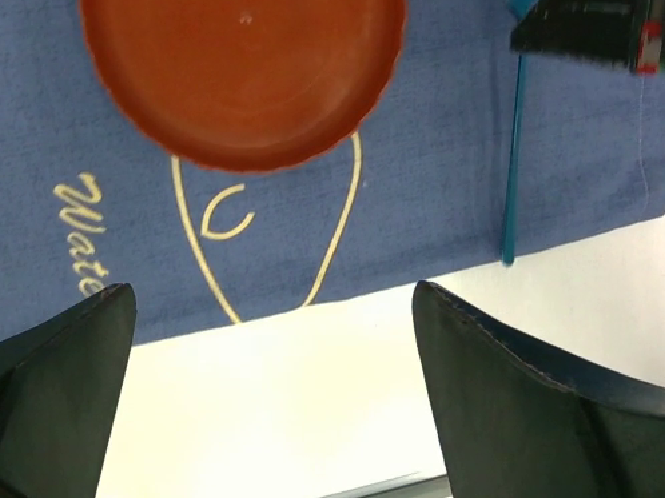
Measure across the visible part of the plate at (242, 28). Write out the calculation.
True size ≈ 17.2 cm
Opposite edges: (86, 40), (402, 40)
Size in the image = 402 - 86 = 316 px
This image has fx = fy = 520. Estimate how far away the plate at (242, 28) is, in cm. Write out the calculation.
Distance from the camera = focal length × true size / size in the image = 520 × 17.2 / 316 = 28.3 cm
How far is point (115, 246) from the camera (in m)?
0.310
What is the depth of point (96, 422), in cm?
11.8
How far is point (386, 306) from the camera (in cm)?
35.2
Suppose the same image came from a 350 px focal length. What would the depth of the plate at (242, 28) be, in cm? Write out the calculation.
Distance from the camera = focal length × true size / size in the image = 350 × 17.2 / 316 = 19.1 cm
